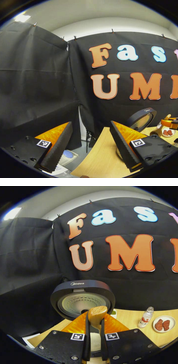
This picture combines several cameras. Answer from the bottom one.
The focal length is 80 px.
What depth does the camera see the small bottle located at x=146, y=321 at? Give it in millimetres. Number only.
273

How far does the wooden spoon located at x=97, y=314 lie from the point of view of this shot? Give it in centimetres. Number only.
10.4

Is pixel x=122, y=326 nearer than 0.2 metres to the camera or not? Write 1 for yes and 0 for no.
1

